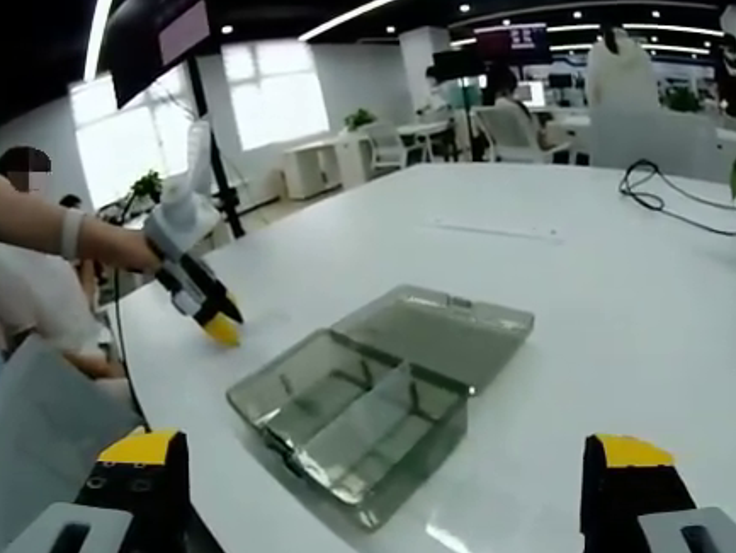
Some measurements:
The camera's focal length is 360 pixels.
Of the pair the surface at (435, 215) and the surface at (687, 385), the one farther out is the surface at (435, 215).
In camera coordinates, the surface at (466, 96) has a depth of 327.0 centimetres.
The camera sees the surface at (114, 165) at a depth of 357.6 centimetres.
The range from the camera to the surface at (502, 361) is 26.0 centimetres.
